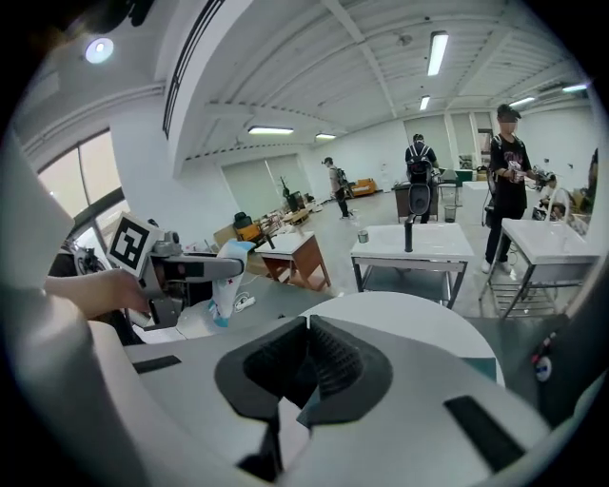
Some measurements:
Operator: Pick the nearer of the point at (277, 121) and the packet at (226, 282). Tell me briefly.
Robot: The packet at (226, 282), I think.
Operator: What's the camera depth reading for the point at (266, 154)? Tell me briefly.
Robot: 4.44 m from the camera.
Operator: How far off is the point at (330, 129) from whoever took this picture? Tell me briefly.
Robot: 4.30 m from the camera.
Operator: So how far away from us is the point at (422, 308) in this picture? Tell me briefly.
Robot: Around 0.27 m.
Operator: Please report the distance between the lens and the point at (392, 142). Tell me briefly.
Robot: It's about 4.02 m away.
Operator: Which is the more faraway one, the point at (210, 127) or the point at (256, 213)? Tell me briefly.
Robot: The point at (256, 213) lies farther out.
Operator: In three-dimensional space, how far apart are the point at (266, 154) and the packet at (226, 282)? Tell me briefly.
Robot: My estimate is 5.52 m.
